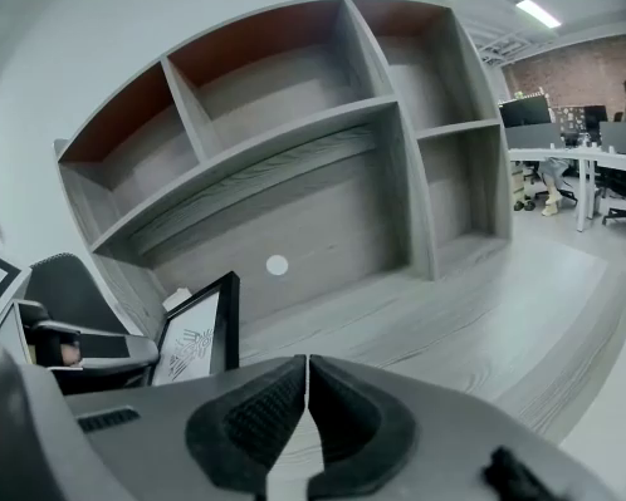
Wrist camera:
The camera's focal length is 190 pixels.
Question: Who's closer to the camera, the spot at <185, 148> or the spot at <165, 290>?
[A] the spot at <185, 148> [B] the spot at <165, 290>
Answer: A

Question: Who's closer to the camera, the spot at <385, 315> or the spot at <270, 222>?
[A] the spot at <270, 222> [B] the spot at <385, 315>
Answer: B

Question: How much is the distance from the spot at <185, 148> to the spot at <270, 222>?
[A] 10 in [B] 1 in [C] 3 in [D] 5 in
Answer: A

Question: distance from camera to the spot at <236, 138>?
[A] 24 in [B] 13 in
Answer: B

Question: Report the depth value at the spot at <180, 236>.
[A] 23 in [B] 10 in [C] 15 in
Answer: C

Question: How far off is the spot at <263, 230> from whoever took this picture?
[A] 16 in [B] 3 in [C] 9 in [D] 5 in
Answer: A

